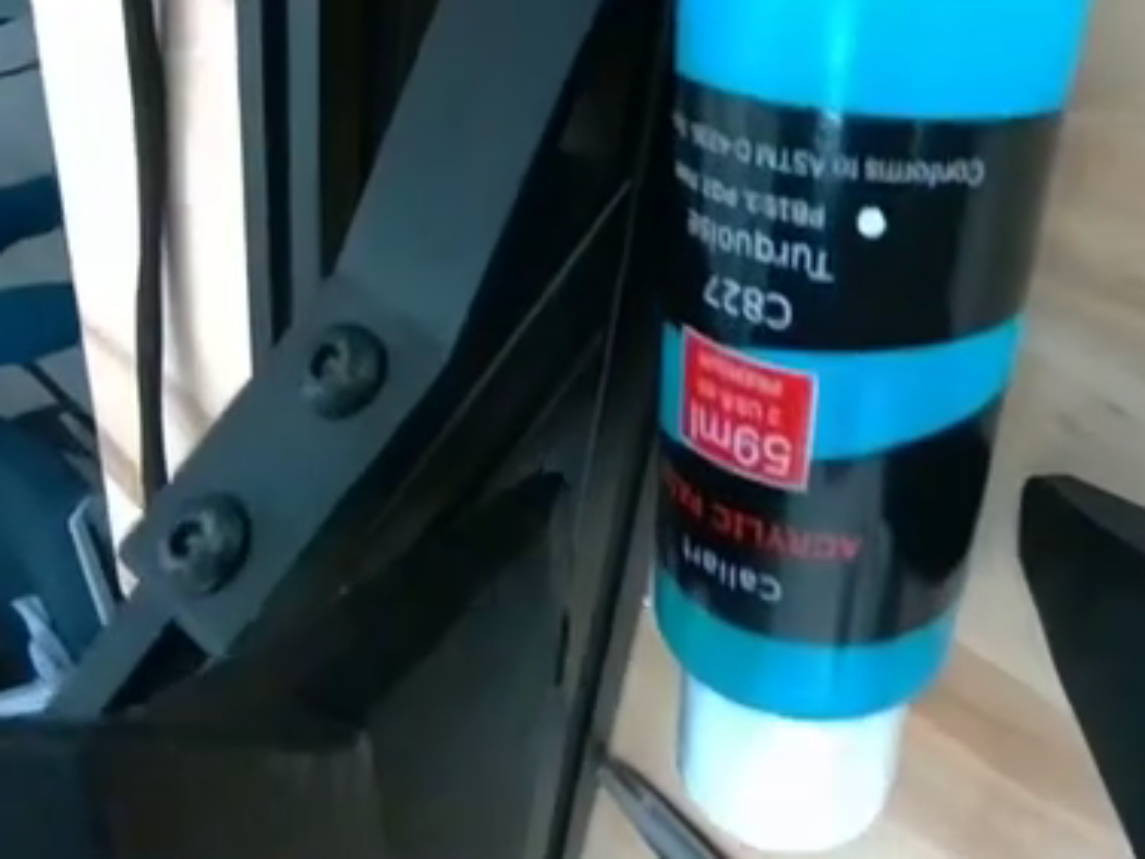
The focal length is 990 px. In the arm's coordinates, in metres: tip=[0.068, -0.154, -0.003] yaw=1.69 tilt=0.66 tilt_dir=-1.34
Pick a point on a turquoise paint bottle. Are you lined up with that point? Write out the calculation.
Turquoise paint bottle: at (863, 327)
Spot straight below the gripper: (810, 508)
Gap right in the image ≈ 0.011 m
Gap up in the image ≈ 0.028 m
Image right, in the arm's axes = (cos(yaw), sin(yaw)) = (cos(1.69), sin(1.69)) = (-0.119, 0.993)
Image up, in the arm's axes = (-sin(yaw), cos(yaw)) = (-0.993, -0.119)
Move = gap right · image right + gap up · image up = 0.011 · (-0.119, 0.993) + 0.028 · (-0.993, -0.119) = (-0.029, 0.008) m
Target = tip + move = (0.068, -0.154) + (-0.029, 0.008) = (0.039, -0.146) m
Distance to move = √((-0.029)² + 0.008²) = 0.030 m
Lined up (within 0.02 m)? 0.030 ≥ 0.02, so no
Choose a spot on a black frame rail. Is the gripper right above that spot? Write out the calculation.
Black frame rail: at (436, 327)
Spot straight below the gripper: (810, 508)
Gap right in the image ≈ -0.024 m
Gap up in the image ≈ 0.025 m
Image right, in the arm's axes = (cos(yaw), sin(yaw)) = (cos(1.69), sin(1.69)) = (-0.119, 0.993)
Image up, in the arm's axes = (-sin(yaw), cos(yaw)) = (-0.993, -0.119)
Move = gap right · image right + gap up · image up = -0.024 · (-0.119, 0.993) + 0.025 · (-0.993, -0.119) = (-0.022, -0.027) m
Target = tip + move = (0.068, -0.154) + (-0.022, -0.027) = (0.046, -0.181) m
Distance to move = √((-0.022)² + (-0.027)²) = 0.035 m
Lined up (within 0.02 m)? 0.035 ≥ 0.02, so no
